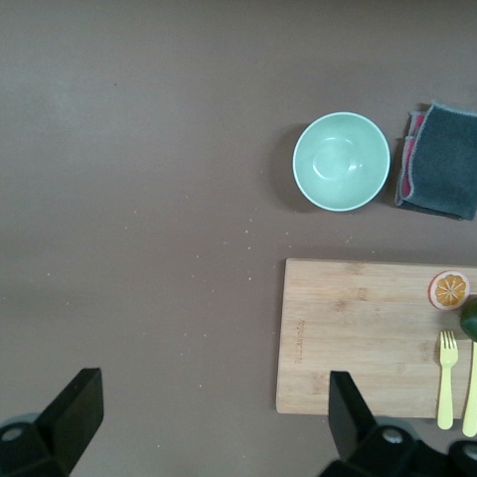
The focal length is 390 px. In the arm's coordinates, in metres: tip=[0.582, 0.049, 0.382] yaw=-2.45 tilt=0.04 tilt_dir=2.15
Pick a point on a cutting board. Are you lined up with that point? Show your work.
Cutting board: pixel (363, 318)
Going straight down, the gripper lands at: (235, 240)
Offset right in the image ≈ 0.181 m
Offset up in the image ≈ -0.112 m
Image right, in the arm's axes = (cos(yaw), sin(yaw)) = (cos(-2.45), sin(-2.45)) = (-0.770, -0.638)
Image up, in the arm's axes = (-sin(yaw), cos(yaw)) = (0.638, -0.770)
Move = offset right × image right + offset up × image up = 0.181 × (-0.770, -0.638) + (-0.112) × (0.638, -0.770) = (-0.211, -0.029) m
Goal = tip + move = (0.582, 0.049) + (-0.211, -0.029) = (0.371, 0.020) m
Distance to move = √((-0.211)² + (-0.029)²) = 0.213 m
Lined up (within 0.02 m)? 0.213 ≥ 0.02, so no
